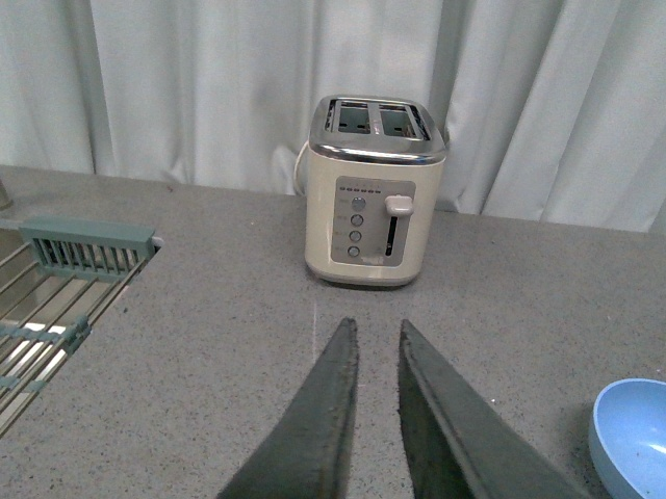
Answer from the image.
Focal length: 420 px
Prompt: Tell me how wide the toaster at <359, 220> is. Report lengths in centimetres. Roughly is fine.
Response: Something like 14 centimetres.

